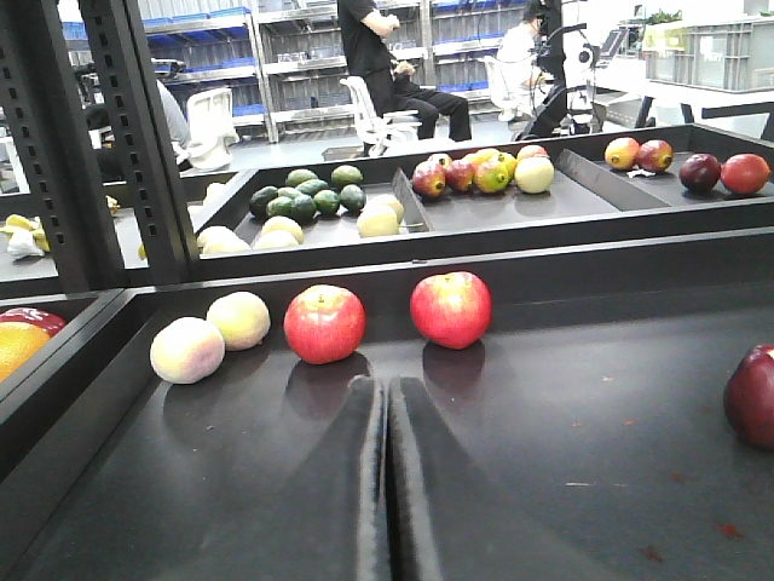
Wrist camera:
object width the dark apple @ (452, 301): 9.6 centimetres
